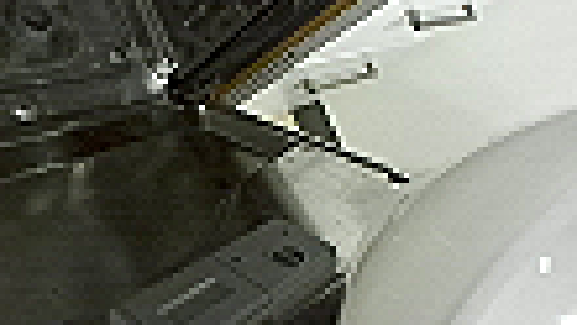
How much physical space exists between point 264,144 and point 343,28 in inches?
8.00

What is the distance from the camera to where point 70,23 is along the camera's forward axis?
2.727 ft

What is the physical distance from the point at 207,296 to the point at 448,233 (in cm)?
22.1

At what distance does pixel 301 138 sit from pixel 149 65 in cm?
35.3

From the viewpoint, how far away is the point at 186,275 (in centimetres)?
38.5

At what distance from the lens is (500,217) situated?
0.662 feet

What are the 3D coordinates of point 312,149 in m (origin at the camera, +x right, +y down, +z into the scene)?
(0.033, -0.018, 0.696)

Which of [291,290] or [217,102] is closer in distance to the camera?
[291,290]

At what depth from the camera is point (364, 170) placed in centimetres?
63.6

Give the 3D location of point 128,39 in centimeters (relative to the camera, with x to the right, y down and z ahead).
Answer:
(-29.6, -22.8, 87.5)

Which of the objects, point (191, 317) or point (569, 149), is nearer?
point (569, 149)

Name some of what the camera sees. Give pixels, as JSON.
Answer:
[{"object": "dishwasher door", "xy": [39, 243]}]

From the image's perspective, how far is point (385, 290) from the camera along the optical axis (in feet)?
0.754

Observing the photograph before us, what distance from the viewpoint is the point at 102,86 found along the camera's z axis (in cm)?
82.3

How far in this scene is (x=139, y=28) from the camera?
0.881 m

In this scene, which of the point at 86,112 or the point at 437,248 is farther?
the point at 86,112

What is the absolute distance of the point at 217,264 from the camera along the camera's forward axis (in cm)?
41.0
